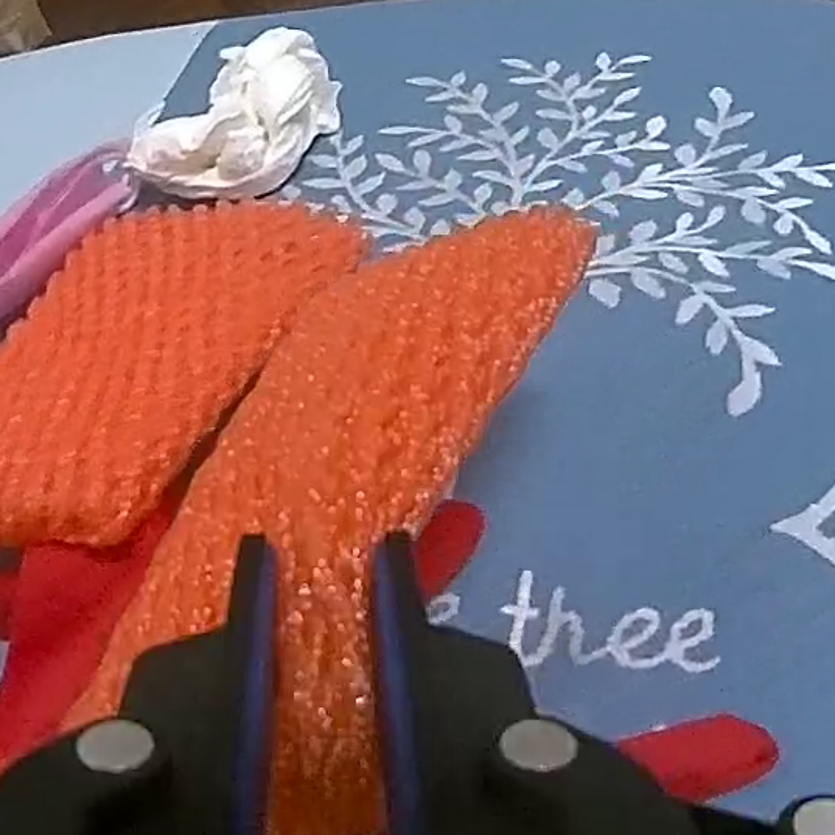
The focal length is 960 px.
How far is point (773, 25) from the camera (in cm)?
34.5
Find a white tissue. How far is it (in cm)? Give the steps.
Pixel: (271, 103)
Opposite edges: (210, 90), (289, 176)
Size in pixels = √((289 - 210)² + (176 - 90)²) = 117 px
True size ≈ 4.3 cm
Depth = focal length · true size / size in pixels = 960 · 4.3 / 117 = 35.3 cm
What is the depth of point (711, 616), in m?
0.181
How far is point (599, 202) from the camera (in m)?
0.289
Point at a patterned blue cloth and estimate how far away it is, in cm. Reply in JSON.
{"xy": [764, 490], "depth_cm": 19.9}
